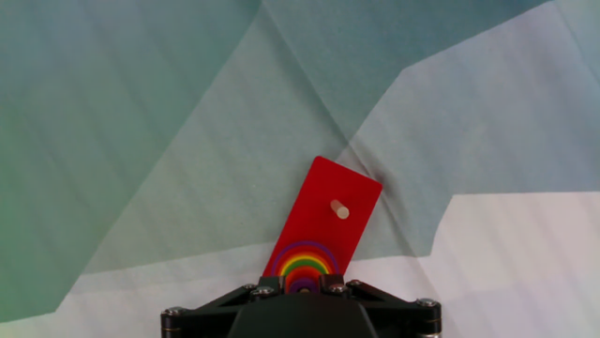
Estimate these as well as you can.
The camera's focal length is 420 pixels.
- What's the distance from my viewpoint to point [331, 38]? Measure in centimetres.
- 34.2 centimeters
- In the actual world, point [100, 241] is how far from point [568, 54]? Measure in centimetres.
- 40.8 centimeters
- Can you tell how far point [100, 241] is from the camera? Measure in centimetres.
- 34.8 centimeters
- how far apart point [456, 113] and point [24, 284]
Measure in centimetres.
- 37.9 centimeters
- Range to point [568, 54]? Measure in centimetres.
- 34.1 centimeters
